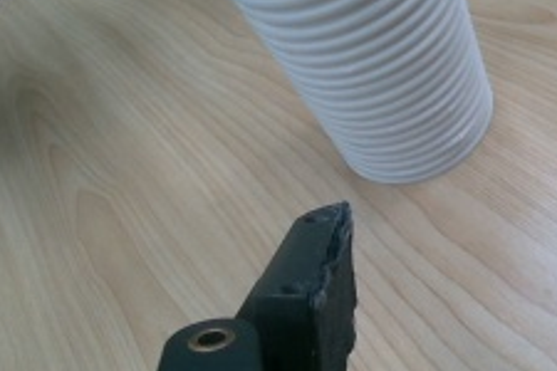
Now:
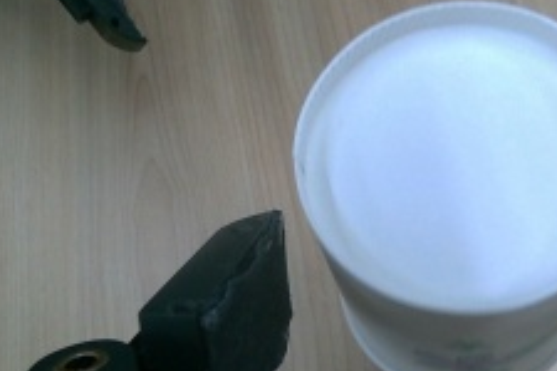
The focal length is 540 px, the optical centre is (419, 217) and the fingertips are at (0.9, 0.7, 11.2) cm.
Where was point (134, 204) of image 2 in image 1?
[77, 229]
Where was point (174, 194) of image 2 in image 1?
[112, 202]
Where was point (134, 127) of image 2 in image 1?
[55, 174]
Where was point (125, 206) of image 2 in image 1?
[70, 240]
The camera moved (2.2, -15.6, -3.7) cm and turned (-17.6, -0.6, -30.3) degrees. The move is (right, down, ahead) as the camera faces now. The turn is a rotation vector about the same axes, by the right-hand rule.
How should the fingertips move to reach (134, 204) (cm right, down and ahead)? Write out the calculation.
In image 1: (77, 229)
Lens distortion: small
With the camera's turn undone = (77, 229) rotated by (17.6, 0.6, 30.3) degrees = (142, -126)
Disparity in y = -126 - 204 = -330 px
Pixels from centre = -126 - 217 = -343 px
Depth = (focal length * move down - pixels from centre * move ahead) / disparity = (540 * (-15.6) - (-343) * (-3.7)) / (-330) = (-8424 - 1269.1) / (-330) = -9693.1 / (-330) = 29.4 cm
Right of the camera = (x - centre x) * depth / focal length = (134 - 419) * 29.4 / 540 = -15.5 cm
Down from the camera = (y - centre y) * depth / focal length = (204 - 217) * 29.4 / 540 = -0.7 cm
From the fingertips = (right, down, depth) - fingertips = (-15.5, -0.7, 29.4) - (0.9, 0.7, 11.2) = (-16.4, -1.4, 18.2) cm
Between the fingers? no
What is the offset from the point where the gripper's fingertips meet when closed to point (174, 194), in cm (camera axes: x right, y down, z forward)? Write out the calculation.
In image 1: (112, 202)
Lens distortion: small
With the camera's turn undone = (112, 202) rotated by (17.6, 0.6, 30.3) degrees = (187, -135)
Disparity in y = -135 - 194 = -329 px
Pixels from centre = -135 - 217 = -352 px
Depth = (focal length * move down - pixels from centre * move ahead) / disparity = (540 * (-15.6) - (-352) * (-3.7)) / (-329) = (-8424 - 1302.4) / (-329) = -9726.4 / (-329) = 29.6 cm
Right of the camera = (x - centre x) * depth / focal length = (174 - 419) * 29.6 / 540 = -13.4 cm
Down from the camera = (y - centre y) * depth / focal length = (194 - 217) * 29.6 / 540 = -1.3 cm
From the fingertips = (right, down, depth) - fingertips = (-13.4, -1.3, 29.6) - (0.9, 0.7, 11.2) = (-14.3, -2.0, 18.4) cm
Between the fingers? no
